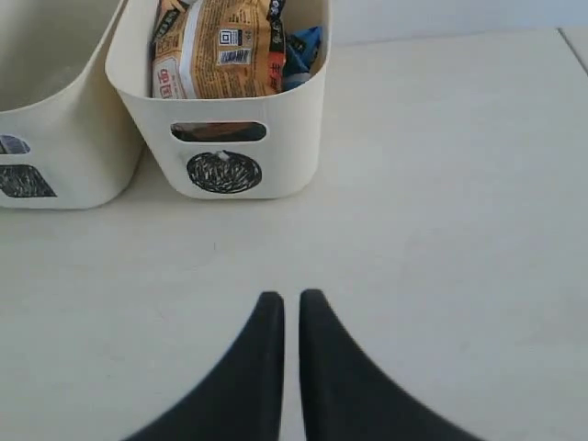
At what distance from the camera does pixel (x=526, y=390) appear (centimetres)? Estimated at 33.6 centimetres.
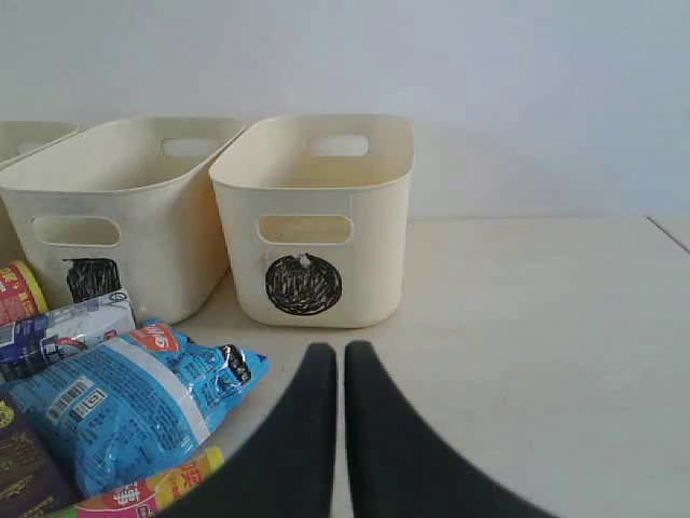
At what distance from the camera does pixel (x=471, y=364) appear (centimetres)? Estimated at 44.0 centimetres.
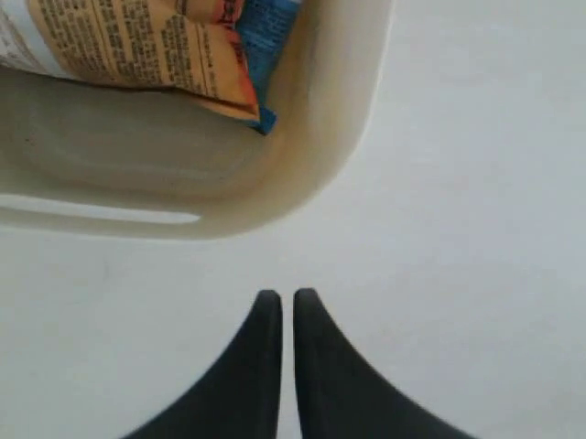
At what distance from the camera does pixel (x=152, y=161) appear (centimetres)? Estimated at 26.6 centimetres.
